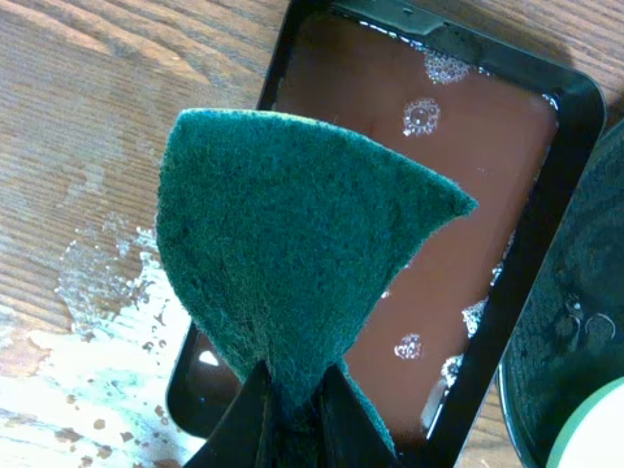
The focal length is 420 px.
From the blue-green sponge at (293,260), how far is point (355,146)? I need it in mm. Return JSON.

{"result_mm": 28}

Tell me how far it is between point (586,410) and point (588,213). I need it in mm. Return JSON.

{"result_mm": 136}

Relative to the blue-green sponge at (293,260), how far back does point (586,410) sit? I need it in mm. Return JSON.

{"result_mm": 210}

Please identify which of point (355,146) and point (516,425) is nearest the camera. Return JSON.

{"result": "point (355,146)"}

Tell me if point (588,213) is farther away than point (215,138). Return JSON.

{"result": true}

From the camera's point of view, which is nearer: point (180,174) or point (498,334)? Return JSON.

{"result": "point (180,174)"}

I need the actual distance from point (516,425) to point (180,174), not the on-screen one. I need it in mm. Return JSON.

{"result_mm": 316}

